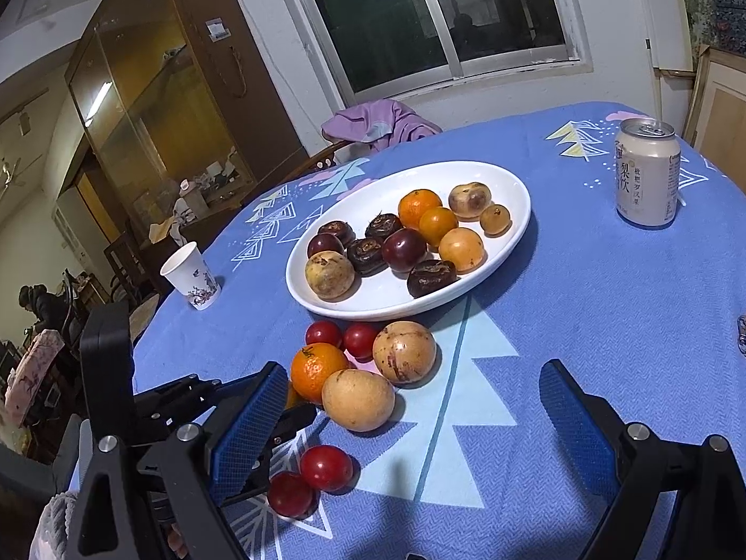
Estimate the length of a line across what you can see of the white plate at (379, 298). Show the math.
Actual span ≈ 24.3 cm
Opposite edges: (288, 289), (529, 196)
Span in the image = √((529 - 288)² + (289 - 196)²) = 258 px
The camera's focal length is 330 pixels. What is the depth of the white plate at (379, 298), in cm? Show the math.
Distance = focal length · actual span / span in the image = 330 · 24.3 / 258 = 31.1 cm
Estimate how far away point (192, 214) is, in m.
1.21
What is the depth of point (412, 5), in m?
1.08
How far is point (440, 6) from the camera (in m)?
1.05
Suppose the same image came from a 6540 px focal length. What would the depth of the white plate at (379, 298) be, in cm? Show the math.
Distance = focal length · actual span / span in the image = 6540 · 24.3 / 258 = 616.0 cm
